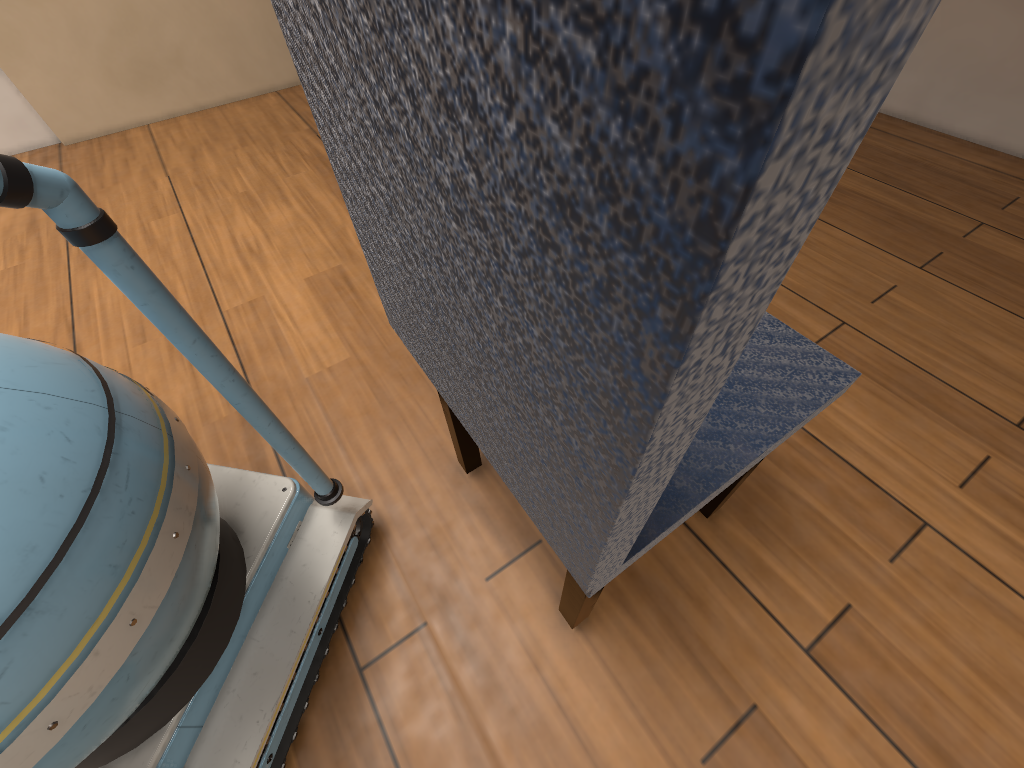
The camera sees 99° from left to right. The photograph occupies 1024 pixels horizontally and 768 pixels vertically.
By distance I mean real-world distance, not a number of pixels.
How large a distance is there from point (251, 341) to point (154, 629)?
1.075 metres

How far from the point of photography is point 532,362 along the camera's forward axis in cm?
27.2

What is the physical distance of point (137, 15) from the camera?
213.3 centimetres

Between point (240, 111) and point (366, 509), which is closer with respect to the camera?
point (366, 509)

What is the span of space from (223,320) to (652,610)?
4.875 feet

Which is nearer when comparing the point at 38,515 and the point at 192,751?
the point at 38,515

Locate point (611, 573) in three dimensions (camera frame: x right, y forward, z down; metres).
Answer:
(0.103, 0.455, 0.196)

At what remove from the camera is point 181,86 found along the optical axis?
7.813ft

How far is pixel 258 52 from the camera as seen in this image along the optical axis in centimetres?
246.8

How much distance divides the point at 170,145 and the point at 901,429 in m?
3.217

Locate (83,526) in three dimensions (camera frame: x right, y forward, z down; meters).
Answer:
(-0.388, 0.397, 0.129)

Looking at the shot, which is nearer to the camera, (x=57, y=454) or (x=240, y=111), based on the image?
(x=57, y=454)

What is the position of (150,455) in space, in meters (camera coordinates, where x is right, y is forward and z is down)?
(-0.397, 0.483, 0.079)

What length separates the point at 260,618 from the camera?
2.483ft

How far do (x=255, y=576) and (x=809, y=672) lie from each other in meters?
0.993

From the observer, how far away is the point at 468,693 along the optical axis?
0.796 metres

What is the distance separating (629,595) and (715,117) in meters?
0.938

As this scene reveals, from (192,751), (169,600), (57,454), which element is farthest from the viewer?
(192,751)

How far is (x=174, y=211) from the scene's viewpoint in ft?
6.052

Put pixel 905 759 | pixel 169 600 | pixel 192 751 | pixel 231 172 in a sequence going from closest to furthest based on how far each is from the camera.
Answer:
pixel 169 600 < pixel 192 751 < pixel 905 759 < pixel 231 172

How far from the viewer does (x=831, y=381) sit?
1.951 feet

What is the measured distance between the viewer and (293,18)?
13.77 inches

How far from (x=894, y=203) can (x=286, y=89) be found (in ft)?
10.359
